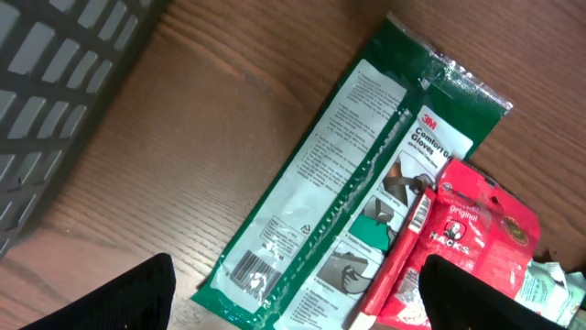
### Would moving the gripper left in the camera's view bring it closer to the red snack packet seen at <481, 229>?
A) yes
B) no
B) no

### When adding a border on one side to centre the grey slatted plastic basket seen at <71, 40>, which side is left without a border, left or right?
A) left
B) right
B) right

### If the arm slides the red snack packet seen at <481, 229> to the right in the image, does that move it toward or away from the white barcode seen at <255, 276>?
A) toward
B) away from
B) away from

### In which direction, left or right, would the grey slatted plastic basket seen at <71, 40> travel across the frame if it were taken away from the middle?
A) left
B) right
A) left

